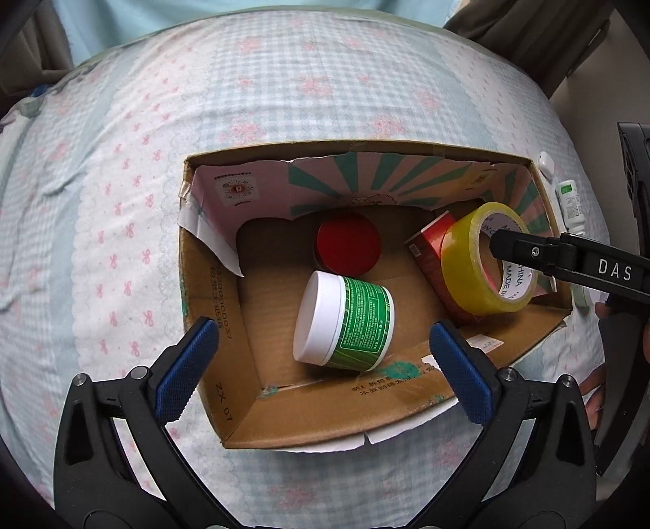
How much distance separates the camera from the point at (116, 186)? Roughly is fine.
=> The depth is 8 in.
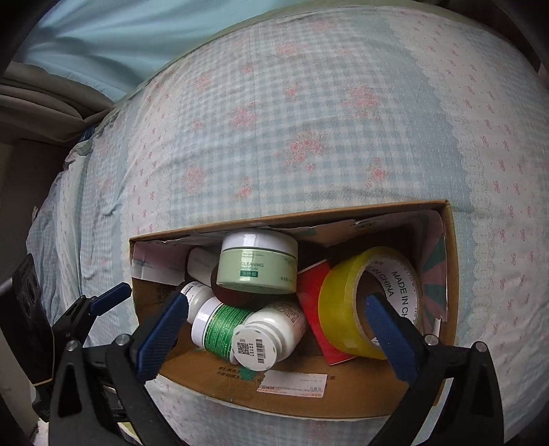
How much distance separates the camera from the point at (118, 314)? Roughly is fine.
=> The depth is 15 in.
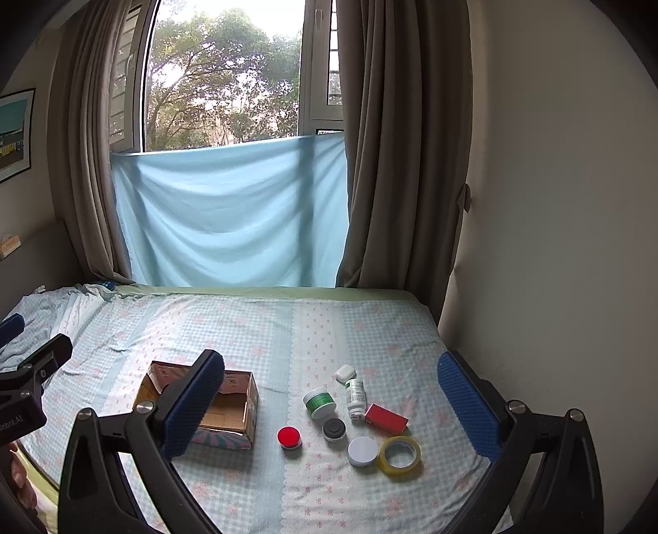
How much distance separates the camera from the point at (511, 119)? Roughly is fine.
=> The depth is 20 in.
